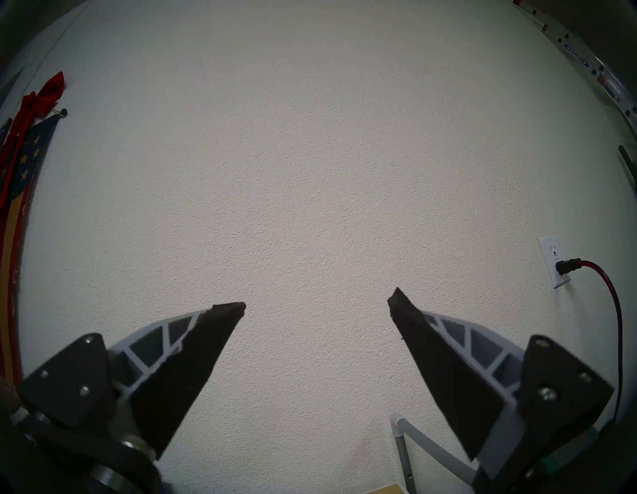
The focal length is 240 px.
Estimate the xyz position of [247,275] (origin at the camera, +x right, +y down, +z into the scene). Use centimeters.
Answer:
(-11.0, 5.3, 38.9)

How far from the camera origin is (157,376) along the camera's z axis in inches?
2.43

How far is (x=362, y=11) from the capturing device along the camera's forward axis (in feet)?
2.216

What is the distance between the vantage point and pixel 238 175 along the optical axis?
446mm

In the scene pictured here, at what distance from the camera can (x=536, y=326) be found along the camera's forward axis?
0.390 metres

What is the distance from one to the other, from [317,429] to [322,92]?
2.138 feet

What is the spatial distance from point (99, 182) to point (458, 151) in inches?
30.18

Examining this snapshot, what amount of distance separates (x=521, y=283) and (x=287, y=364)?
0.460 meters

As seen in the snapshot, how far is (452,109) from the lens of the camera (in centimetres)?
54.8

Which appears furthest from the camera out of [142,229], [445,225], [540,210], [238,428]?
[540,210]

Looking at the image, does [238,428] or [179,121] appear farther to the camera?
[179,121]

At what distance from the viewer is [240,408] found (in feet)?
1.067

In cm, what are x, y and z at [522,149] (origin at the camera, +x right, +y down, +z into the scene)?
(53.2, -23.8, 53.1)

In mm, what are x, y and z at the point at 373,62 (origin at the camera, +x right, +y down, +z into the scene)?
(154, -471, 582)

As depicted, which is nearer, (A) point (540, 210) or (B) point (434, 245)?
(B) point (434, 245)

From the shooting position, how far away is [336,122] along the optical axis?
0.503 metres

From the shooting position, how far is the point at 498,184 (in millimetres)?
485

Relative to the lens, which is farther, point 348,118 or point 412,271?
point 348,118

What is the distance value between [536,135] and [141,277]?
99.6cm

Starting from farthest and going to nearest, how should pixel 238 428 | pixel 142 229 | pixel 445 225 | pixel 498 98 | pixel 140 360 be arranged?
pixel 498 98 > pixel 445 225 > pixel 142 229 > pixel 238 428 > pixel 140 360

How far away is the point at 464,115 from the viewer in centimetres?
54.5

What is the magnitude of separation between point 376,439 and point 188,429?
27.9 centimetres

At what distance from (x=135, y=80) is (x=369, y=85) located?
23.47 inches
